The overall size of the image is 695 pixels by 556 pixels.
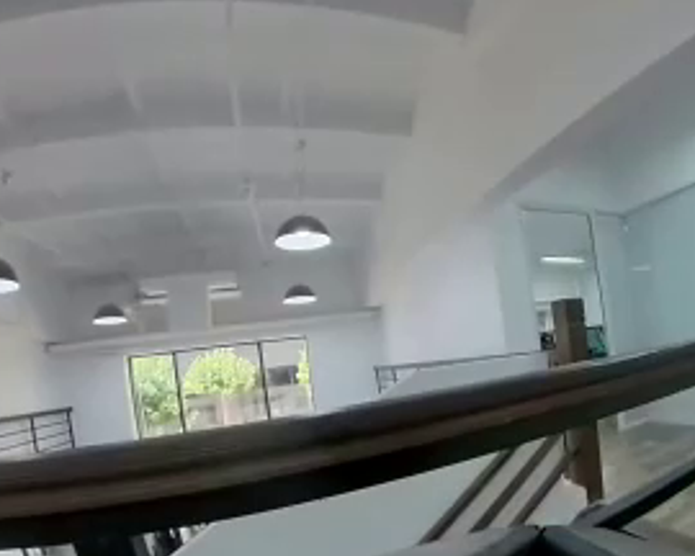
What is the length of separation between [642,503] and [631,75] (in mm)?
1747

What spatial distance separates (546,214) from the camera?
3.533 meters

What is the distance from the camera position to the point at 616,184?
11.341 feet

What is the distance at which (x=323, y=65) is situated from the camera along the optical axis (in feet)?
11.604

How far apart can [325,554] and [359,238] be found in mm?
5022

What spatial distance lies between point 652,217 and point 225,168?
4.715 metres

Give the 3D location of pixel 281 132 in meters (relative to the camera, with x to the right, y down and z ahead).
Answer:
(-0.723, -1.471, 4.266)

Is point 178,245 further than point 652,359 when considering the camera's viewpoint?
Yes

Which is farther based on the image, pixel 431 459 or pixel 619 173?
pixel 619 173

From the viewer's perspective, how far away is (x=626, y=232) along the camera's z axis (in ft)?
11.176

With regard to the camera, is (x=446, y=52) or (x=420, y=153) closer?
(x=446, y=52)

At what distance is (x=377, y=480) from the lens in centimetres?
34.8

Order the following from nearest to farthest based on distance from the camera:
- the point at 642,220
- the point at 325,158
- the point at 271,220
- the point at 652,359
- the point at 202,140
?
1. the point at 652,359
2. the point at 642,220
3. the point at 202,140
4. the point at 325,158
5. the point at 271,220

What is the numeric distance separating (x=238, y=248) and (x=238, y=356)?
1.625 m

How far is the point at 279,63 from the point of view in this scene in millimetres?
3468

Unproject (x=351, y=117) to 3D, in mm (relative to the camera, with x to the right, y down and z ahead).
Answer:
(-36, -1671, 4225)

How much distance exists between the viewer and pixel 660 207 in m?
2.957

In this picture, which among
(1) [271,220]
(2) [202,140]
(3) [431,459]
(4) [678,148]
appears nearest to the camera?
(3) [431,459]

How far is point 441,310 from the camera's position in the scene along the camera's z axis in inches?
168.08

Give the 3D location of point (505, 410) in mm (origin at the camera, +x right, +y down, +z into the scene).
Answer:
(157, 140, 370)

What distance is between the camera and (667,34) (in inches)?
43.54

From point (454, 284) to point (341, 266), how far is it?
2702 mm

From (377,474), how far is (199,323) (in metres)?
6.223
